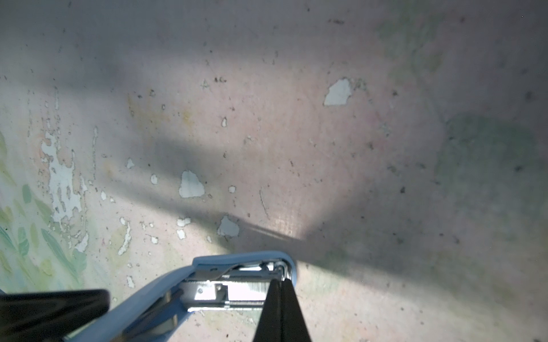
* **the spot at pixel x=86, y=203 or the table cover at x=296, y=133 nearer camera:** table cover at x=296, y=133
